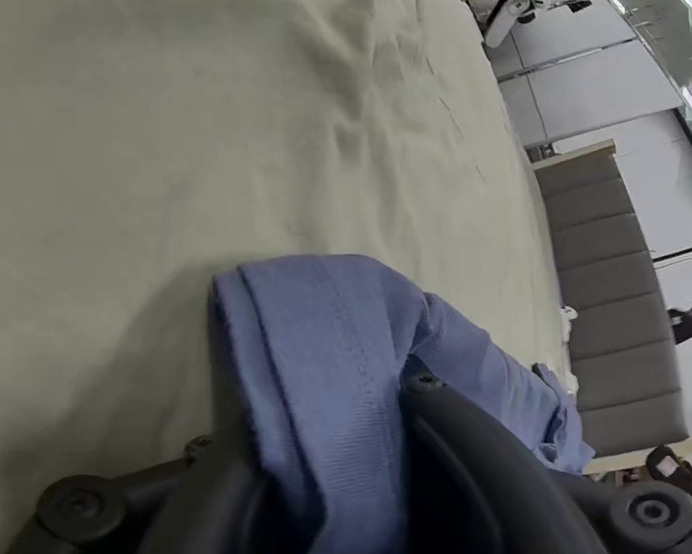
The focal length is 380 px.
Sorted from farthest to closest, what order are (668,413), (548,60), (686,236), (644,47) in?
(686,236)
(548,60)
(644,47)
(668,413)

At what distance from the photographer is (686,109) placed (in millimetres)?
5723

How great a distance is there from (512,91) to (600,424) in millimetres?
3155

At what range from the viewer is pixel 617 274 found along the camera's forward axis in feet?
3.38

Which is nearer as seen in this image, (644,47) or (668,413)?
(668,413)

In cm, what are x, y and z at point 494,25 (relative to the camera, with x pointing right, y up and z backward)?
(107.1, 177.8, -215.5)

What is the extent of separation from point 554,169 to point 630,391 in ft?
2.96

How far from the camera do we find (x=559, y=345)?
33.79 inches

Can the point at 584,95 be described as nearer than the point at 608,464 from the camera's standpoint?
No

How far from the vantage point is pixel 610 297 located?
102.2 centimetres

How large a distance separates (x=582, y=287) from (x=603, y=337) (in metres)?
0.19

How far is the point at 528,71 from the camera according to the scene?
2990mm

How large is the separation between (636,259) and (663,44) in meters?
10.15

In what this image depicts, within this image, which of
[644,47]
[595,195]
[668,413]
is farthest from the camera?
[644,47]

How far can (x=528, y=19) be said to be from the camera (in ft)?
6.96

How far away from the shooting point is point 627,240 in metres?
1.04

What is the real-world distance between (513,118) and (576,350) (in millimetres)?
2605

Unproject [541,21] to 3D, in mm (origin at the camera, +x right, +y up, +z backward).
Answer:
(2167, 2741, -3120)

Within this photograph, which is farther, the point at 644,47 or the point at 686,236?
the point at 686,236

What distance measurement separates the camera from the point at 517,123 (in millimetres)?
2852

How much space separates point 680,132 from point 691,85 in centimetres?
144.6

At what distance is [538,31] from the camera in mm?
3097

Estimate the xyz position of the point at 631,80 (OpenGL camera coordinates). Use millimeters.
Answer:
(2422, 1539, -2269)
